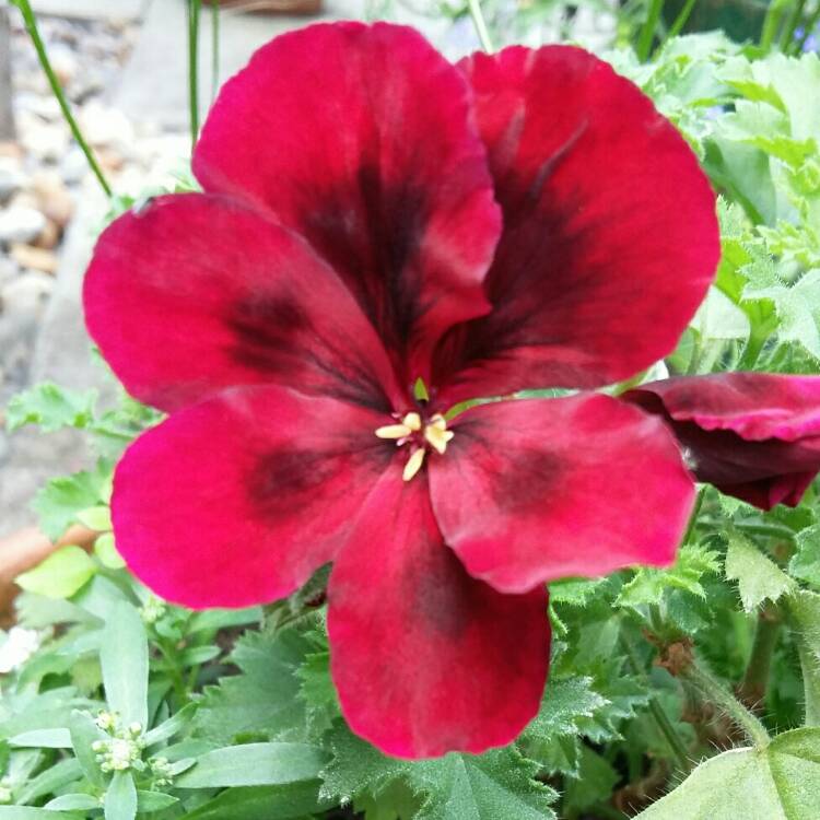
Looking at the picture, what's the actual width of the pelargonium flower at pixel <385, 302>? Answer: The true width of the pelargonium flower at pixel <385, 302> is 53 mm.
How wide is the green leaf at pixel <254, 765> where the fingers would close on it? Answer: A gripper closing on the green leaf at pixel <254, 765> needs an opening of about 4 mm.
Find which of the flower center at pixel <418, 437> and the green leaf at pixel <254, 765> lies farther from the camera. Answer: From the camera's viewpoint, the farther of the flower center at pixel <418, 437> and the green leaf at pixel <254, 765> is the green leaf.
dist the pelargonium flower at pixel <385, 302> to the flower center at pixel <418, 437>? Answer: The real-world distance between the pelargonium flower at pixel <385, 302> and the flower center at pixel <418, 437> is approximately 12 mm.
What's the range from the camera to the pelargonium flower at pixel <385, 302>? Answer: The scene depth at the pelargonium flower at pixel <385, 302> is 142 mm.
